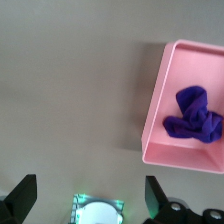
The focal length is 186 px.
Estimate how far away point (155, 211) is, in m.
0.12
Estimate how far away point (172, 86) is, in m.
0.52
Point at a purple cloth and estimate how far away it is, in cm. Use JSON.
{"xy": [195, 116], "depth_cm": 48.7}
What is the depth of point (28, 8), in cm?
45.6
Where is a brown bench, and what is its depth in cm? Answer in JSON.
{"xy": [47, 78], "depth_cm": 52.4}
